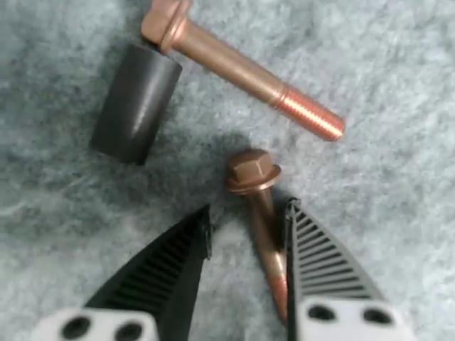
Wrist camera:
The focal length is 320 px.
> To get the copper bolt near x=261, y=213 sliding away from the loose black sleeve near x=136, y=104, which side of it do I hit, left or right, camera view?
Left
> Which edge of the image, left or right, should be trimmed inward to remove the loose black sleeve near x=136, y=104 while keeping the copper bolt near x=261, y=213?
Left
